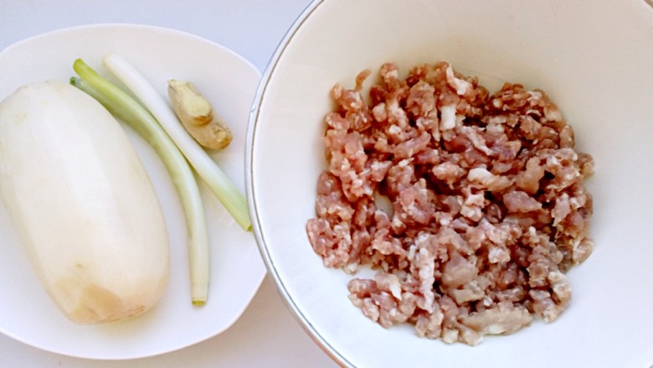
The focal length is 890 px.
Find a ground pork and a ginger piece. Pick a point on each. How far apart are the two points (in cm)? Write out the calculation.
Ground pork: at (452, 203), depth ≈ 47.7 cm
Ginger piece: at (198, 116), depth ≈ 51.7 cm
Difference across the image ≈ 15.0 cm
Depth difference = 51.7 - 47.7 = 4.0 cm
Distance = √(difference across the image² + depth difference²) = √(15.0² + 4.0²) = 15.5 cm
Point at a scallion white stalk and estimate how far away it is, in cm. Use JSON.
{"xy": [171, 163], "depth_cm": 53.1}
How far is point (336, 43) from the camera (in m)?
0.458
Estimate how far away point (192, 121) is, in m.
0.521
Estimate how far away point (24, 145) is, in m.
0.493
